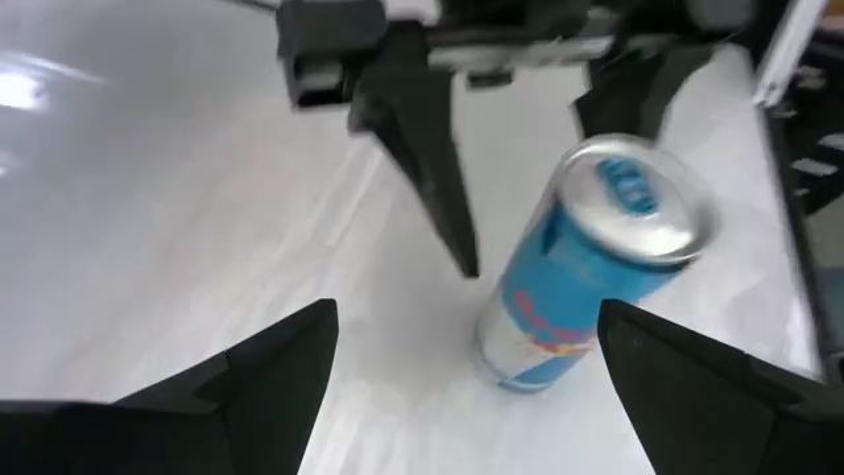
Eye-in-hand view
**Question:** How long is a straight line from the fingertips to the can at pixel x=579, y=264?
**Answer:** about 0.051 m

